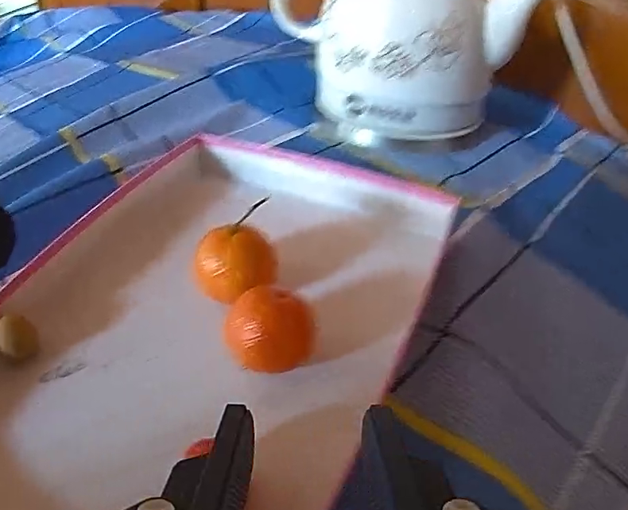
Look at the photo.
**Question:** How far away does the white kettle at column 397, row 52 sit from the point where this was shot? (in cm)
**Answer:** 33.2

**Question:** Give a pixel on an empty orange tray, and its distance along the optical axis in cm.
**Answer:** can't see any empty orange tray

